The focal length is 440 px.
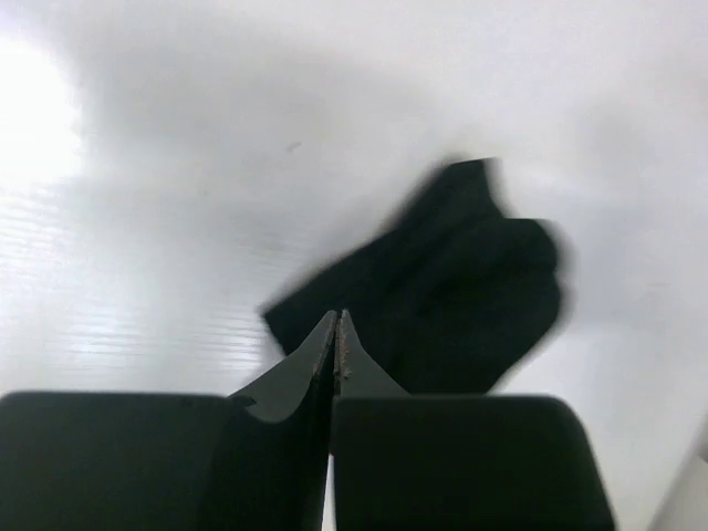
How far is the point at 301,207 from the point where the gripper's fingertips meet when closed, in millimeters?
94

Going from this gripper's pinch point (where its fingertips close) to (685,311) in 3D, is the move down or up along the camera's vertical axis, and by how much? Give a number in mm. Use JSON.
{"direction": "down", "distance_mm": 30}

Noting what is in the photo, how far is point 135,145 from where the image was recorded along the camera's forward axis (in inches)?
7.20

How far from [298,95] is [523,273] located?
0.183 metres

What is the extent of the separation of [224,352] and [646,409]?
51.8 cm

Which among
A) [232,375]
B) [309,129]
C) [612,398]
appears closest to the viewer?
[309,129]

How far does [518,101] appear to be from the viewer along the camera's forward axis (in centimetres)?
27.1

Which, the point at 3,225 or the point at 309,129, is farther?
the point at 309,129

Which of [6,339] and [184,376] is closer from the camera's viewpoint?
[6,339]

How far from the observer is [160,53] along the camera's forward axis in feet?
0.580

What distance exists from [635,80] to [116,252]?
36.1 centimetres

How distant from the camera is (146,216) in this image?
194 millimetres

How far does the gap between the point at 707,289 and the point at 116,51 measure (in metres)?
0.592

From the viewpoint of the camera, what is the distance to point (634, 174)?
0.352 meters

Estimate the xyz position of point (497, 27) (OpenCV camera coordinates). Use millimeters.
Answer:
(82, -139, 247)

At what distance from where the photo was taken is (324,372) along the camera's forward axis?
0.310ft

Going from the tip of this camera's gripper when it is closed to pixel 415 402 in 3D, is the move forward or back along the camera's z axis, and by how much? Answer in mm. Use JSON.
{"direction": "back", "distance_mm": 116}

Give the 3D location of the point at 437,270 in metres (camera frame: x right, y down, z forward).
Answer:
(0.051, 0.001, 0.265)

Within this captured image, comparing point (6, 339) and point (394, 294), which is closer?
point (6, 339)

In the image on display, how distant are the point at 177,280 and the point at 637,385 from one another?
19.69 inches

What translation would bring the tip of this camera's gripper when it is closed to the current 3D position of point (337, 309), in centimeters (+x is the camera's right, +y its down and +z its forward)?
(-0.3, 0.6, 9.8)

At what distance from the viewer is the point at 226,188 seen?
206 millimetres

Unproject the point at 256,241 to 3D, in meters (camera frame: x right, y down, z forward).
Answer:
(-0.050, -0.014, 0.221)

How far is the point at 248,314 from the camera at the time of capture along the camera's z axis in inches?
9.15

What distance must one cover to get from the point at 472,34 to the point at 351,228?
0.128 m

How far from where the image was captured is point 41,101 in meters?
0.164

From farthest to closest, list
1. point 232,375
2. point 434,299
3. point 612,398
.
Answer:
point 612,398 → point 434,299 → point 232,375
